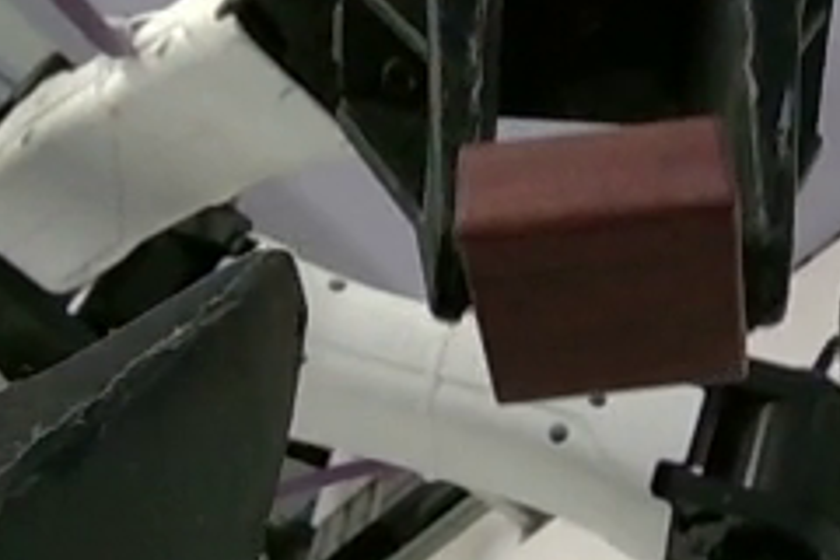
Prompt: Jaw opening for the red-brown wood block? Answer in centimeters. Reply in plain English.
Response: I'd estimate 3.0 cm.

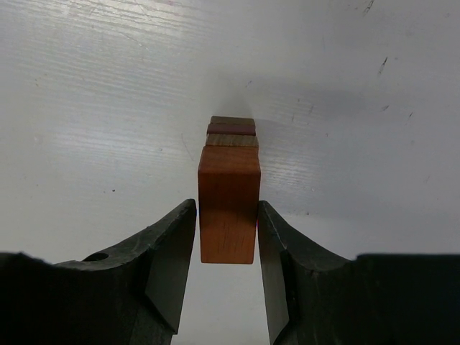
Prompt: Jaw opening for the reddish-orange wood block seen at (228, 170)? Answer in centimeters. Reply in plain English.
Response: I'd estimate 2.8 cm.

